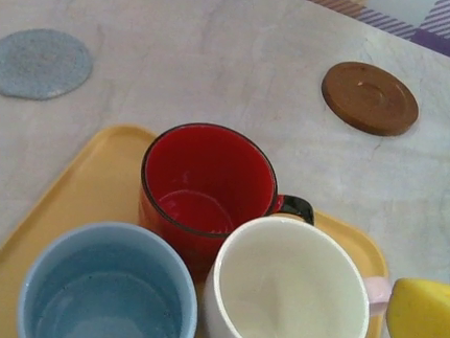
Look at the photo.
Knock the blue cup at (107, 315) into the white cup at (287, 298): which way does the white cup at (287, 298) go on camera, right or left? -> right
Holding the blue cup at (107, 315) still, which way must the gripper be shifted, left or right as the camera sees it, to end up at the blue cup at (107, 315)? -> left
